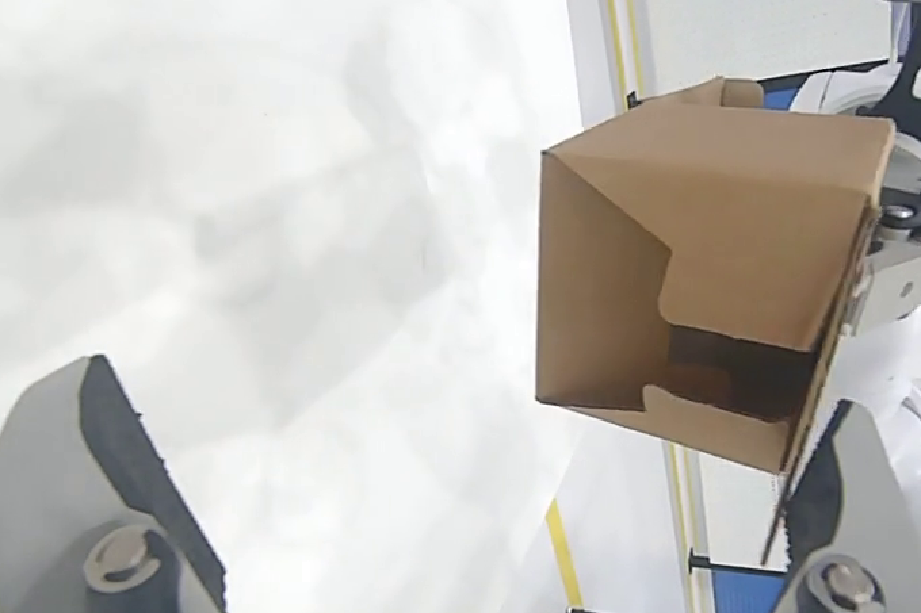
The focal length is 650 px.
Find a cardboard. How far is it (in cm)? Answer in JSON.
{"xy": [706, 233], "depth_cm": 16.0}
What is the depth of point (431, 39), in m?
0.402
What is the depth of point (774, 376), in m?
0.185
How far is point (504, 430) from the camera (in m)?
0.525
